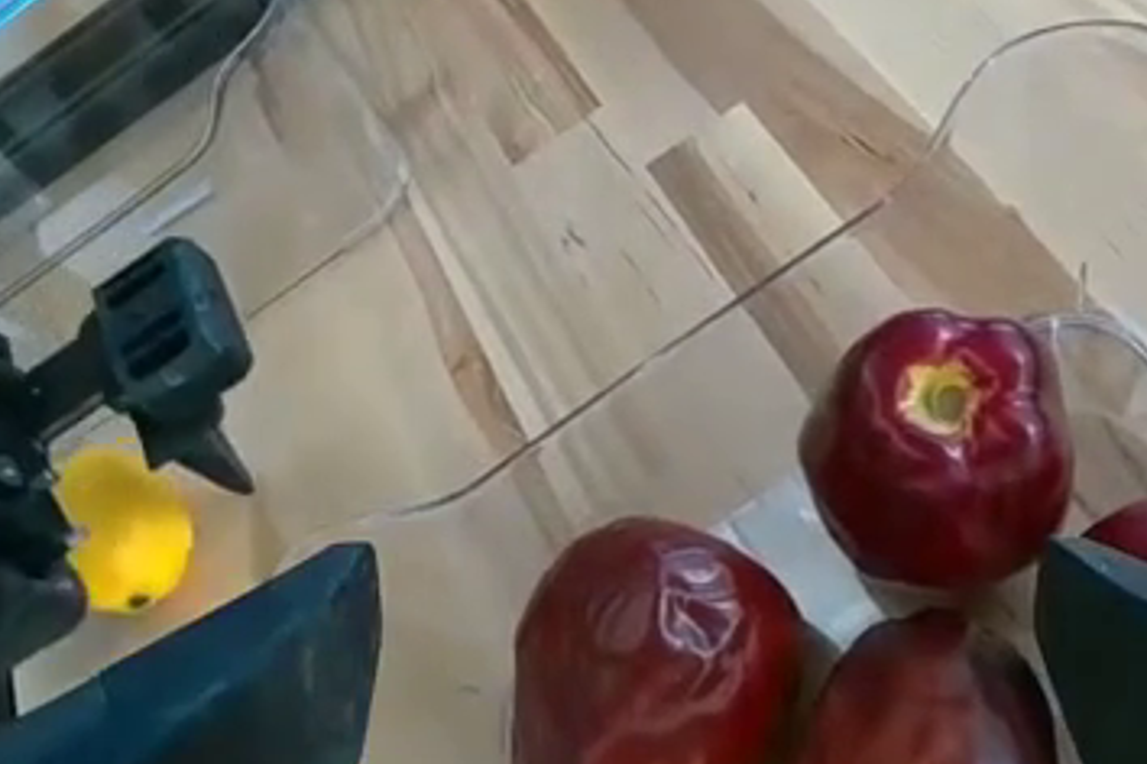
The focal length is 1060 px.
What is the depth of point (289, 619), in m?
0.085
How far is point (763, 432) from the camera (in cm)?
33.9
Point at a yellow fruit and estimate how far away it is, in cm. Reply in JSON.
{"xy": [124, 503], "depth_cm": 38.0}
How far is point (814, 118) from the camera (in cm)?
38.3
